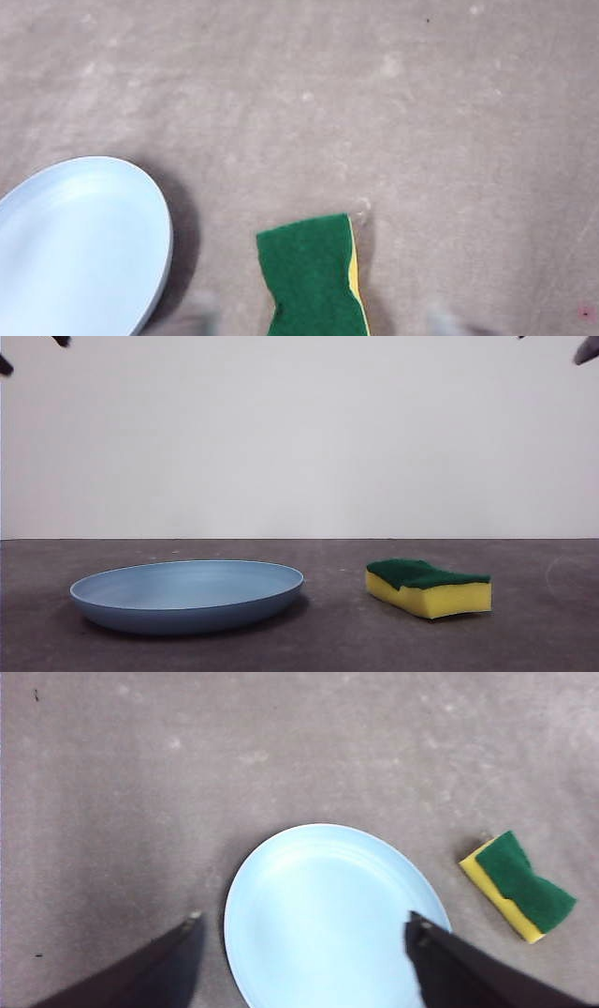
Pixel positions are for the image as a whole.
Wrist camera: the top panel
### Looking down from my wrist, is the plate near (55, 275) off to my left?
Yes

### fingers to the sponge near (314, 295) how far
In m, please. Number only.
0.212

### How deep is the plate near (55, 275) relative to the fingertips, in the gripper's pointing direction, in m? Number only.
0.277

